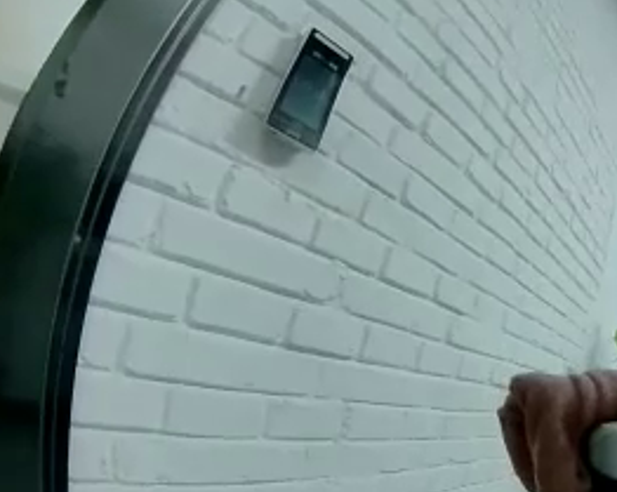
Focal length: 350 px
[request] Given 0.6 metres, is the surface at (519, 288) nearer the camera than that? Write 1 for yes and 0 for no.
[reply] 0
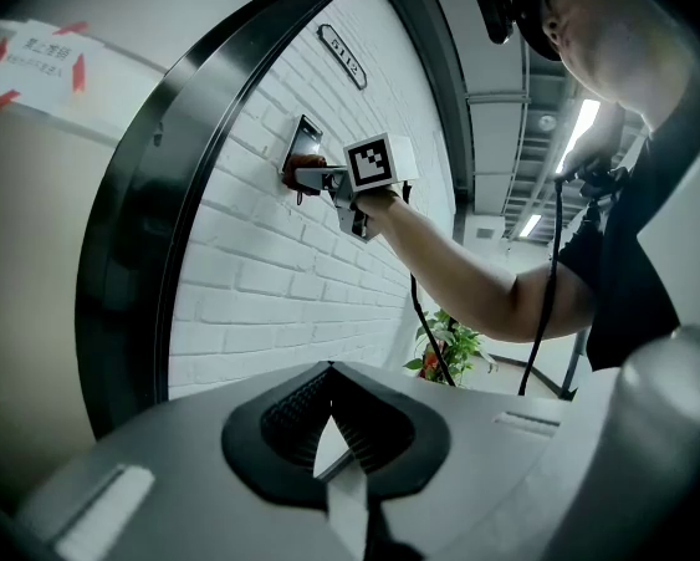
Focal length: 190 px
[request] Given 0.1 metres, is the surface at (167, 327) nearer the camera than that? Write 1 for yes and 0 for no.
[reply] 0
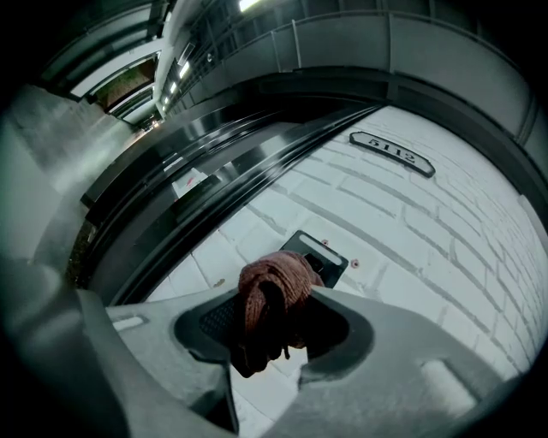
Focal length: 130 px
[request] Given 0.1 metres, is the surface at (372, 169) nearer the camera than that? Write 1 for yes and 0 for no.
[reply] 0
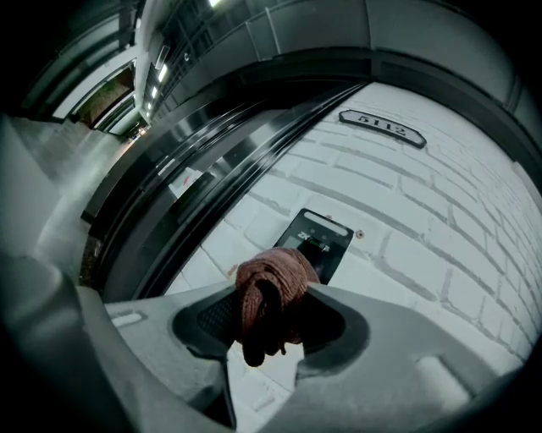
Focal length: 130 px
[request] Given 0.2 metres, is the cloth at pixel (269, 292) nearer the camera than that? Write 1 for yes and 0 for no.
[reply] 1
